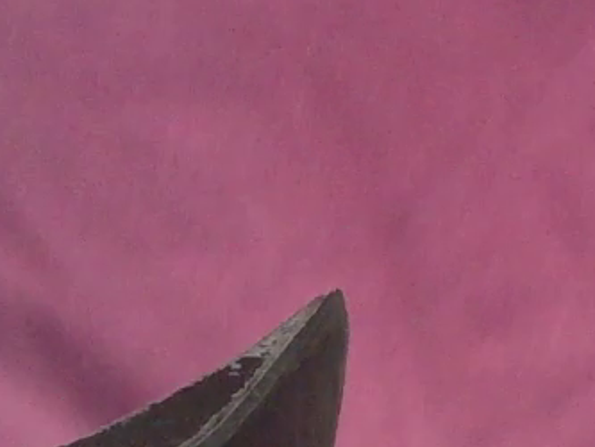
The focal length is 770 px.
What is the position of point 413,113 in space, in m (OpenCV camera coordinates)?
(0.035, -0.033, 0.233)

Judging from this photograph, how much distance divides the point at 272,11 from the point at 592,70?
9.6 cm

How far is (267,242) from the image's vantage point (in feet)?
0.844

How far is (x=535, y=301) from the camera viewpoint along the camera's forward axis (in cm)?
23.6

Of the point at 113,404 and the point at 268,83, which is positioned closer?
the point at 268,83

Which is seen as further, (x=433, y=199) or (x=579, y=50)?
(x=433, y=199)

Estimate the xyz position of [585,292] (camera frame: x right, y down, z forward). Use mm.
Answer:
(90, 22, 231)

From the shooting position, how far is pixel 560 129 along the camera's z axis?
22.1cm

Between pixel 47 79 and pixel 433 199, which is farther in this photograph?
pixel 47 79

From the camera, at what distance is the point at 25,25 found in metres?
0.260

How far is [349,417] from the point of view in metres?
0.266

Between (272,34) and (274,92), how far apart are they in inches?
0.67

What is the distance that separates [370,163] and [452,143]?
26mm

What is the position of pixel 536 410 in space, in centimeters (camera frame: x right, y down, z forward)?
(7.9, 6.2, 24.5)

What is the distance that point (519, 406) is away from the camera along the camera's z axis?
9.73 inches

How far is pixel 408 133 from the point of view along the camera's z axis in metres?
0.235

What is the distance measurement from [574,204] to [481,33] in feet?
0.193

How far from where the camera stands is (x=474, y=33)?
0.221 m

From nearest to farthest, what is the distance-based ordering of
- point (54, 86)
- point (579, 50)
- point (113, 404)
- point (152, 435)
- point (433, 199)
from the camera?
point (152, 435)
point (579, 50)
point (433, 199)
point (54, 86)
point (113, 404)

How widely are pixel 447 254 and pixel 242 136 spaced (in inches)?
2.90

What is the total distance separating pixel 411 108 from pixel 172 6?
0.254ft

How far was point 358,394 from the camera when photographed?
0.861 ft

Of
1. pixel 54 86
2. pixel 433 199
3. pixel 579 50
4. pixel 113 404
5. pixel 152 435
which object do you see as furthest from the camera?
pixel 113 404
